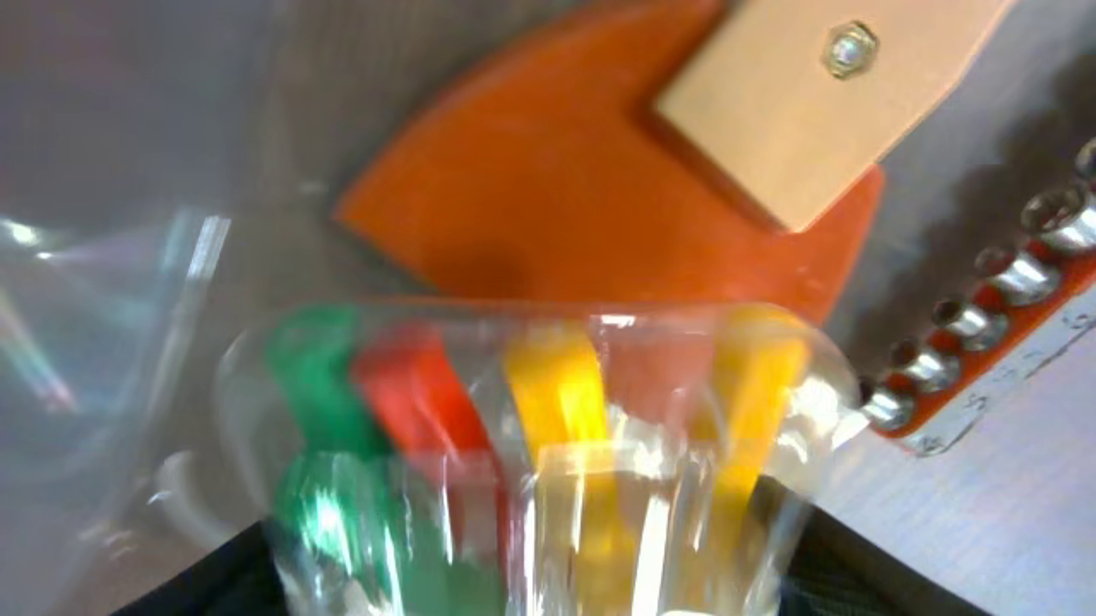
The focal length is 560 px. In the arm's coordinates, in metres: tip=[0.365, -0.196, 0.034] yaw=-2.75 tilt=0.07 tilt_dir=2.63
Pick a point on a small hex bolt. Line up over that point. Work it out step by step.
Small hex bolt: at (853, 33)
Spot straight below the gripper: (538, 363)
Offset right in the image ≈ 0.045 m
Offset up in the image ≈ 0.073 m
Image right, in the arm's axes = (cos(yaw), sin(yaw)) = (cos(-2.75), sin(-2.75)) = (-0.924, -0.382)
Image up, in the arm's axes = (-sin(yaw), cos(yaw)) = (0.382, -0.924)
Move = offset right × image right + offset up × image up = 0.045 × (-0.924, -0.382) + 0.073 × (0.382, -0.924) = (-0.014, -0.085) m
New position = tip + move = (0.365, -0.196) + (-0.014, -0.085) = (0.351, -0.281) m
Length of the move = √((-0.014)² + (-0.085)²) = 0.086 m
Already lined up (within 0.02 m)? 0.086 ≥ 0.02, so no
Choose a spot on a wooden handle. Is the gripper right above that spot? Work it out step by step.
Wooden handle: at (793, 127)
Spot straight below the gripper: (538, 363)
Offset right in the image ≈ 0.040 m
Offset up in the image ≈ 0.059 m
Image right, in the arm's axes = (cos(yaw), sin(yaw)) = (cos(-2.75), sin(-2.75)) = (-0.924, -0.382)
Image up, in the arm's axes = (-sin(yaw), cos(yaw)) = (0.382, -0.924)
Move = offset right × image right + offset up × image up = 0.040 × (-0.924, -0.382) + 0.059 × (0.382, -0.924) = (-0.014, -0.070) m
New position = tip + move = (0.365, -0.196) + (-0.014, -0.070) = (0.351, -0.266) m
Length of the move = √((-0.014)² + (-0.070)²) = 0.071 m
Lined up (within 0.02 m)? 0.071 ≥ 0.02, so no
